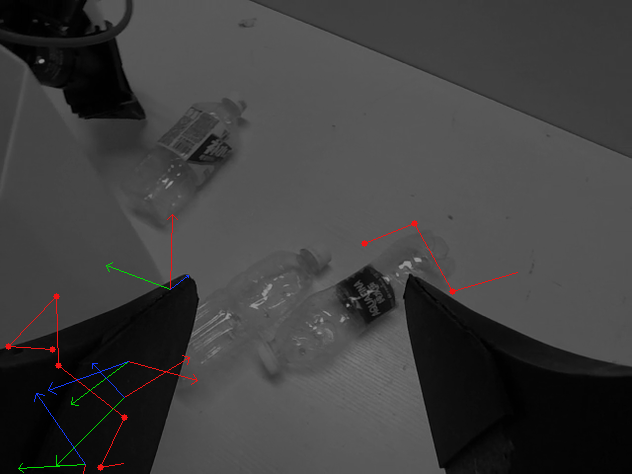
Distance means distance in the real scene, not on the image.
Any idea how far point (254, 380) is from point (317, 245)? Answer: About 16.9 centimeters apart.
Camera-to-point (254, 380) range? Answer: Depth: 41.0 centimeters.
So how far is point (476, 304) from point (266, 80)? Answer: Best guess: 43.7 centimeters.
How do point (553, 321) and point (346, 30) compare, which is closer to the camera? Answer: That would be point (553, 321).
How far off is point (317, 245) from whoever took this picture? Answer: Its depth is about 47.1 centimeters.
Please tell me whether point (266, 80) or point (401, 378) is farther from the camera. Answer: Farther: point (266, 80)
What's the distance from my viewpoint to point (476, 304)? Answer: Somewhere near 44.3 centimeters.
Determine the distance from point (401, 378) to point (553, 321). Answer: I get 18.7 centimeters.
